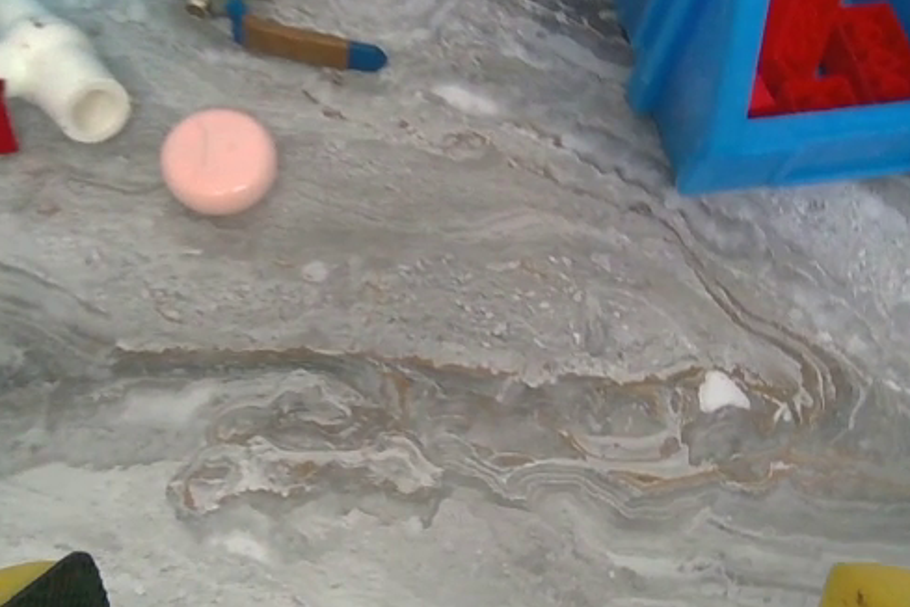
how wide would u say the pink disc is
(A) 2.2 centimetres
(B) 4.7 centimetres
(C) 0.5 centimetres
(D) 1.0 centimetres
(B)
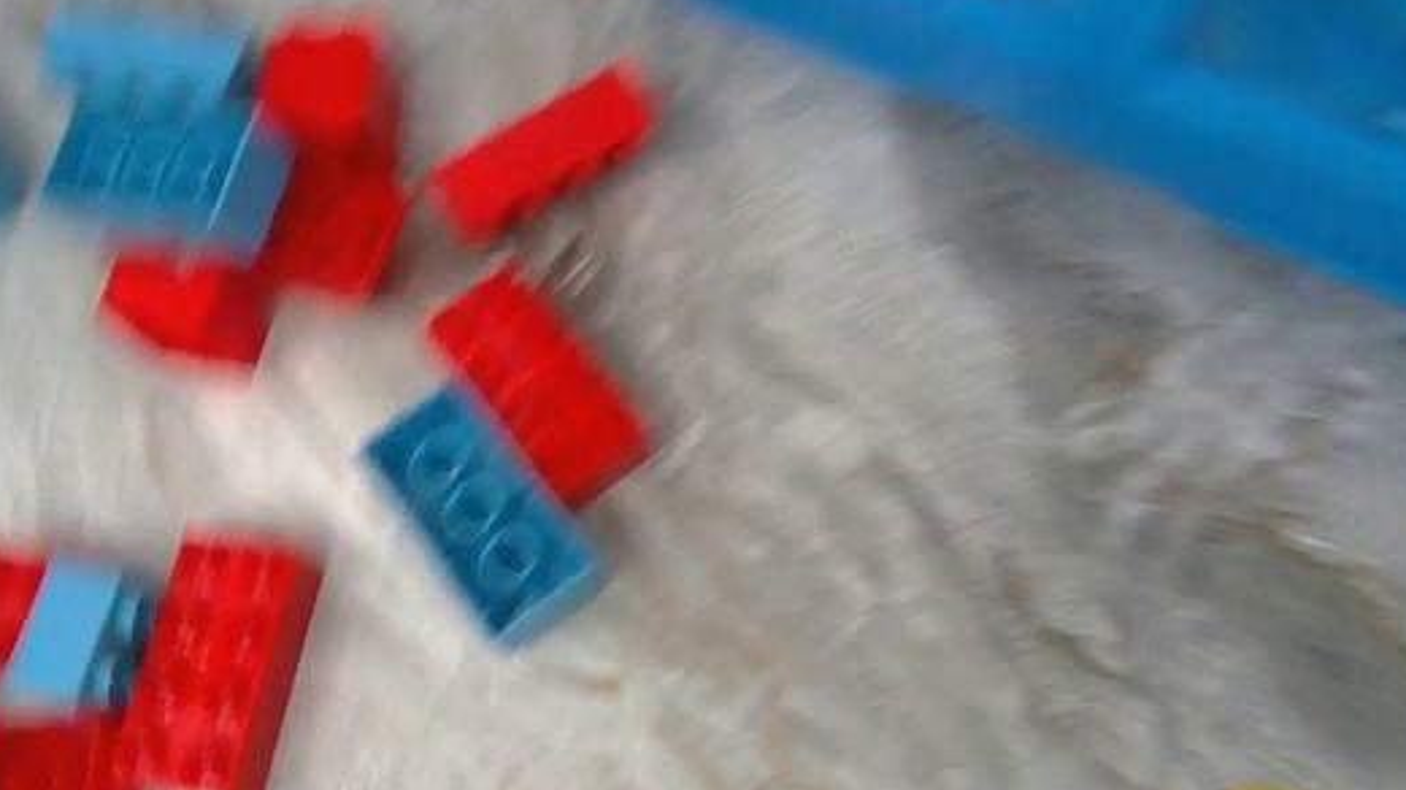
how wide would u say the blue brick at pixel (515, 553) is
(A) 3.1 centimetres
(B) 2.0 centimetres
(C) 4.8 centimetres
(A)
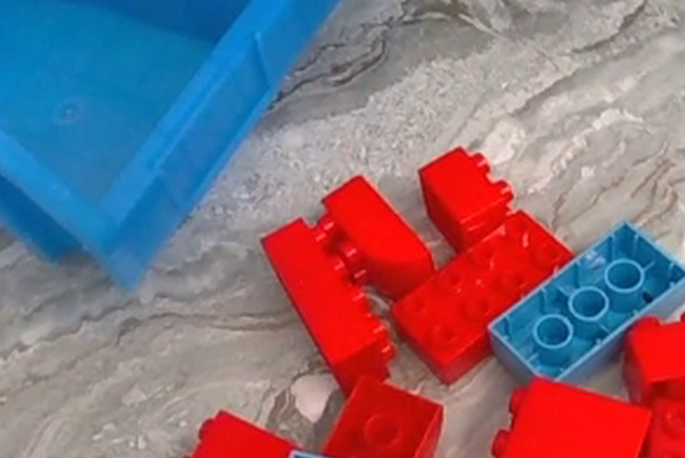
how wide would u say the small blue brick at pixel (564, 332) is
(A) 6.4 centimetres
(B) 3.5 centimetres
(B)
